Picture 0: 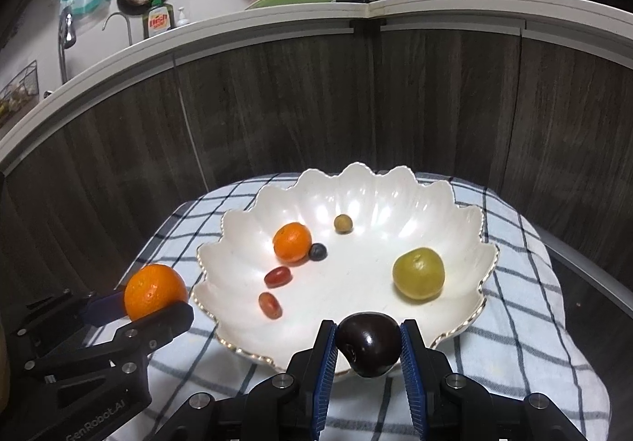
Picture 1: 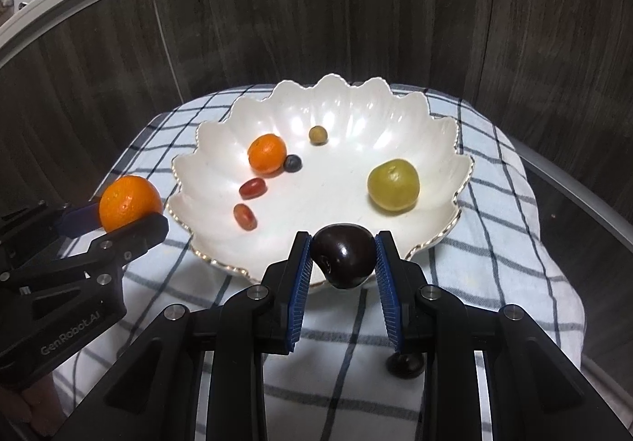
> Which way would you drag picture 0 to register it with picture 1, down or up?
Up
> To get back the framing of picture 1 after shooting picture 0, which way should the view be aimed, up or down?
Down
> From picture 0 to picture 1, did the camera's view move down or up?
Down
